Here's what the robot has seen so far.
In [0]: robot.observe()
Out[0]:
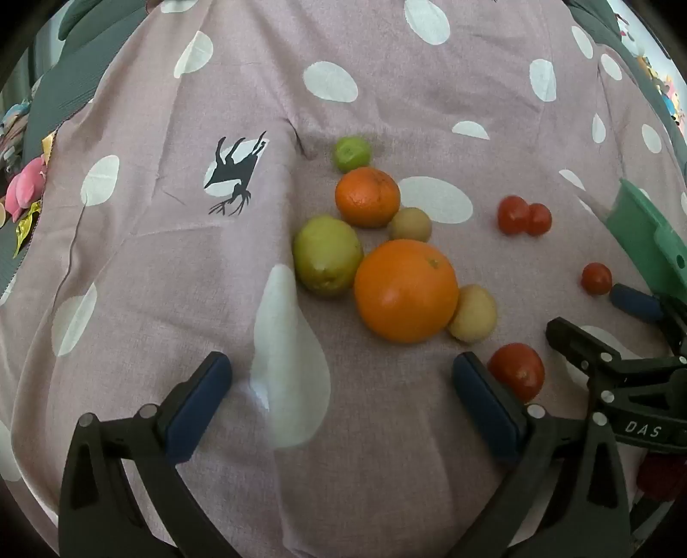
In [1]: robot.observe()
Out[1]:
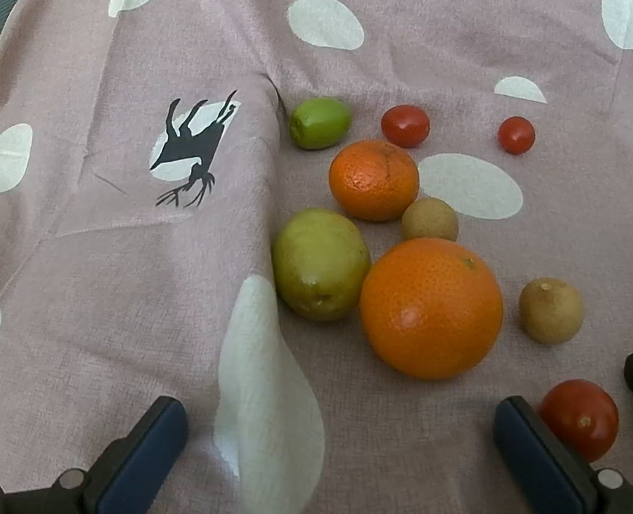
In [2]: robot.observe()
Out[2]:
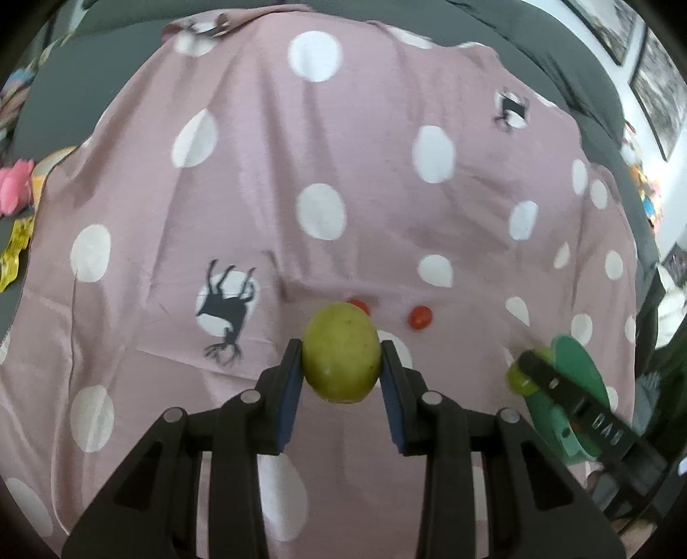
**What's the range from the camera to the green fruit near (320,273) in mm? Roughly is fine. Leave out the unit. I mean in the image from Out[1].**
114

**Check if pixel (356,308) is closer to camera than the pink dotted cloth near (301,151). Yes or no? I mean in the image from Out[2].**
Yes.

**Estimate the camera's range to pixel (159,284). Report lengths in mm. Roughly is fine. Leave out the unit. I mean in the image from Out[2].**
227

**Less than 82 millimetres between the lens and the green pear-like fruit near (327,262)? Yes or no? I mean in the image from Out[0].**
No.

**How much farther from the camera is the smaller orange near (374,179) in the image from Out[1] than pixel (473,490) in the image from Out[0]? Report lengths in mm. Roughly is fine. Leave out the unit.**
83

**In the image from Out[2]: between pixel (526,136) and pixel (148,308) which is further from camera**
pixel (526,136)

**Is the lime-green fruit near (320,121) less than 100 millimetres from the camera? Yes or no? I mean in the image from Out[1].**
No.

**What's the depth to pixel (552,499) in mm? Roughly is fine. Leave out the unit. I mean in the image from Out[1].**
57

